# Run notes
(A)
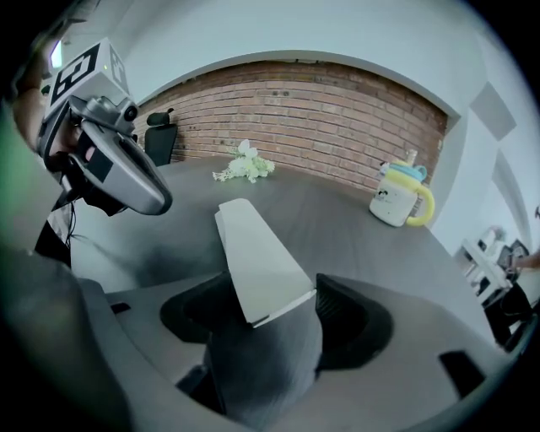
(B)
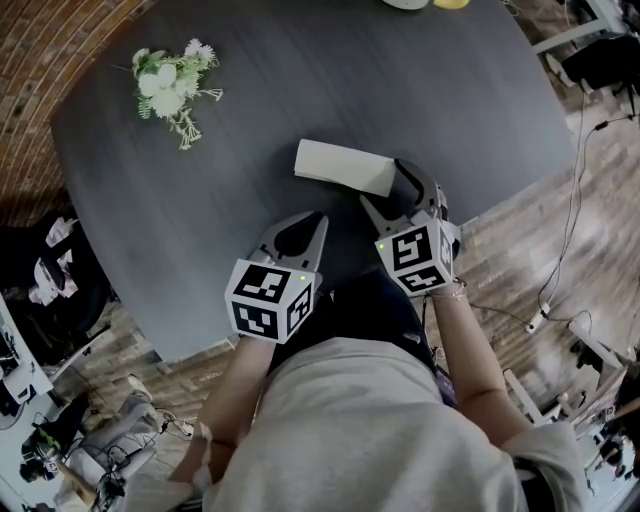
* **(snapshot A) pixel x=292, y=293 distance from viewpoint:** 10.2 cm.
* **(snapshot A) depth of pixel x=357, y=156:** 62.0 cm.
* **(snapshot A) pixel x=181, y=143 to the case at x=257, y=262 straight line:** 145.3 cm.
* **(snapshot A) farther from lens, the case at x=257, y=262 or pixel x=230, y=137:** Pixel x=230, y=137.
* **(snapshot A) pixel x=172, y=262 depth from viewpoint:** 11.8 cm.
